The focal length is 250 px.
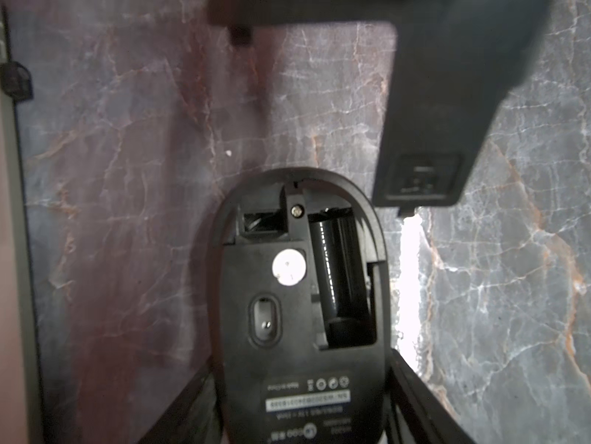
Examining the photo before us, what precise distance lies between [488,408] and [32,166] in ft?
0.729

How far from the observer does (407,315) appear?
0.107 metres

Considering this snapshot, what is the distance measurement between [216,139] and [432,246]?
11.1cm

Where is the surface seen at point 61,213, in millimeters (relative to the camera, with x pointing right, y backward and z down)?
(-103, -113, -4)

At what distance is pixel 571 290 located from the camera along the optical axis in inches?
4.29

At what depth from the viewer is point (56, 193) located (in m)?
0.114

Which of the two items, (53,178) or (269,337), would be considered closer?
(269,337)

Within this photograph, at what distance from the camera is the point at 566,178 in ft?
0.383

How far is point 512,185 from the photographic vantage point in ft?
0.381

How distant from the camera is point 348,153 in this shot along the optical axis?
0.118 m

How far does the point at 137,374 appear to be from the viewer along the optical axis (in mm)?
104

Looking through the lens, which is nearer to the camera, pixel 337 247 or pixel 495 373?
pixel 337 247

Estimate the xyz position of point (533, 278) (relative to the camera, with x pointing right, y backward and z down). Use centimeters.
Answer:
(10.9, -11.0, 2.4)

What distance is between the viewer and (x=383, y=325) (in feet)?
0.252

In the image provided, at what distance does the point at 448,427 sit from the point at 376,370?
0.021 m

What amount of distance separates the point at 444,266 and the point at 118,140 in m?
0.159

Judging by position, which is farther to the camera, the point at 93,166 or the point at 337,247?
the point at 93,166

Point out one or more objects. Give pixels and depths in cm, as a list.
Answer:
- black mouse (298, 308): 7.5 cm
- wireless mouse receiver (14, 82): 11.3 cm
